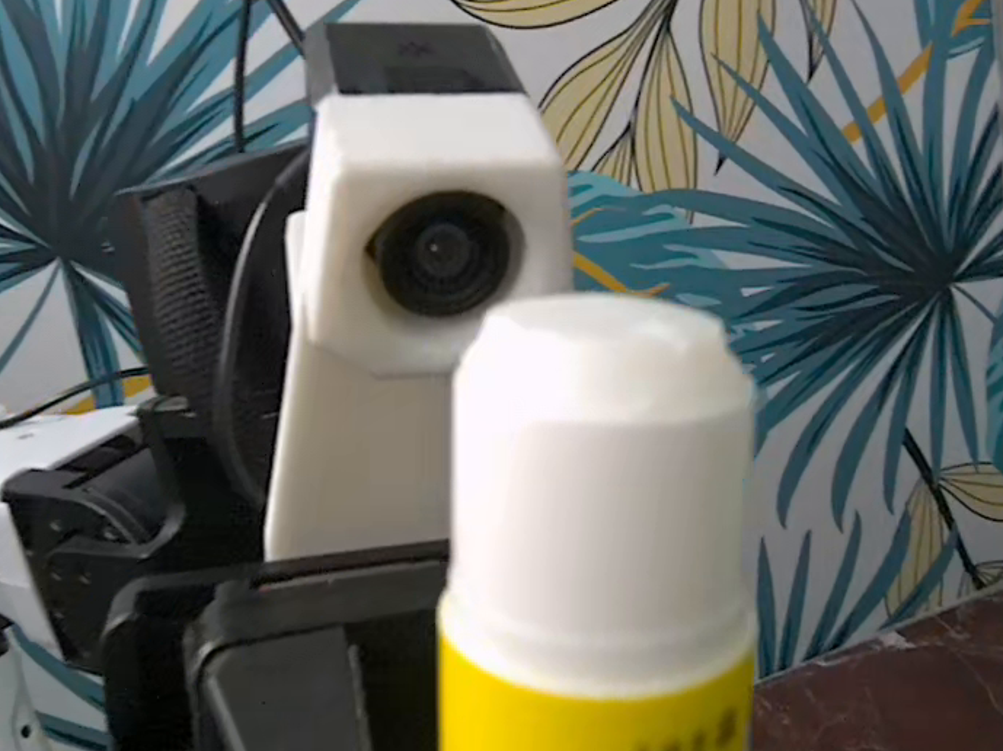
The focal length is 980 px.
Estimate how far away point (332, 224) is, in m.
0.12
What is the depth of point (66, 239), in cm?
66.4
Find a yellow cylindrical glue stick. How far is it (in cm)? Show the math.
Pixel: (597, 614)
Edges: (441, 747), (746, 747)
Size in the image = 746 - 441 = 305 px
Actual size ≈ 2.3 cm
Depth = focal length * actual size / size in the image = 980 * 2.3 / 305 = 7.4 cm
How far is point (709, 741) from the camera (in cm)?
7.1
